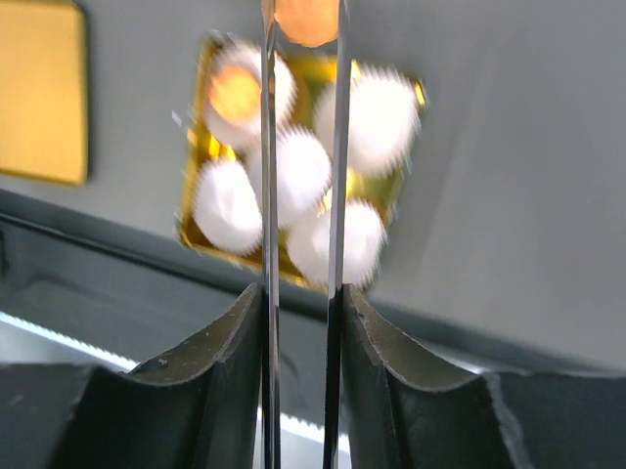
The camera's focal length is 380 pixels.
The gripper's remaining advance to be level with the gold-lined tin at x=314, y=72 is 0.21 m.
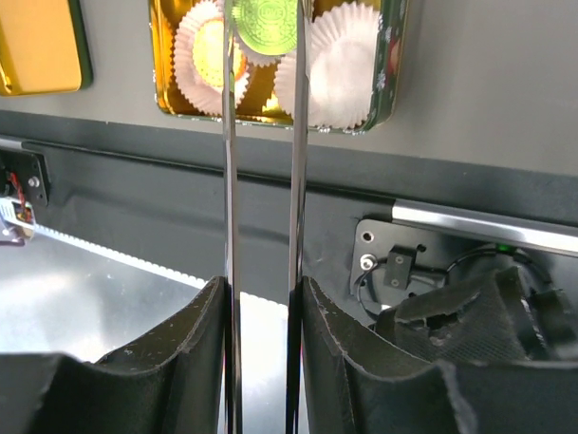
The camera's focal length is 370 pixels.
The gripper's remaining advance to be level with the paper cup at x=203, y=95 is 0.20 m.
